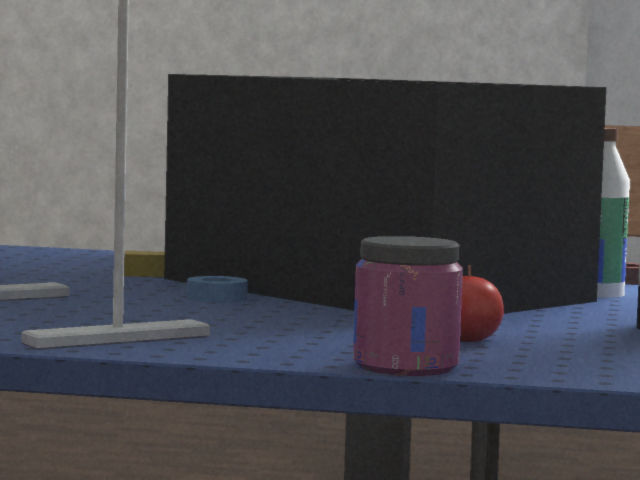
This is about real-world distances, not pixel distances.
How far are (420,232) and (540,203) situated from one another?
0.529 feet

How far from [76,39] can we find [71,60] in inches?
2.55

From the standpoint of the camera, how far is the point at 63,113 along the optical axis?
16.868 ft

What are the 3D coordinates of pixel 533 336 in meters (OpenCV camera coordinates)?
(0.189, 0.085, 1.522)

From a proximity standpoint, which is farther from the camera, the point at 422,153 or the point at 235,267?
the point at 235,267

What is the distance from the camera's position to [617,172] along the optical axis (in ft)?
5.897

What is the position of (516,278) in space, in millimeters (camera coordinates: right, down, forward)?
(191, 37, 1669)

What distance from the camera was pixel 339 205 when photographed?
5.440ft

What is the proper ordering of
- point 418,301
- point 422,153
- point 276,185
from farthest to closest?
point 276,185 > point 422,153 > point 418,301

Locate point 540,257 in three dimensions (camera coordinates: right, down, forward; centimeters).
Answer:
(21.7, 1.7, 169.3)

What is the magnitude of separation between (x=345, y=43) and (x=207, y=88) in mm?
3957

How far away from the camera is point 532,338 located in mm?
1510

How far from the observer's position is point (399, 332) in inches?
51.12

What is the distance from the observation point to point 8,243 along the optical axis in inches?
200.02

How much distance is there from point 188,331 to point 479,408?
287 millimetres

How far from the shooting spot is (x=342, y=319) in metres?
1.591

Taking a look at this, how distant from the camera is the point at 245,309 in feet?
5.373

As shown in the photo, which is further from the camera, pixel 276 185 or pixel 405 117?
pixel 276 185

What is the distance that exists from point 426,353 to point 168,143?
614mm

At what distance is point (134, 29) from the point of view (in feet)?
17.225

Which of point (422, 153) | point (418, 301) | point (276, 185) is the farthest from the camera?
point (276, 185)

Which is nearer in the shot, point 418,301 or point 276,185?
point 418,301

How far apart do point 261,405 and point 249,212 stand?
1.505 feet
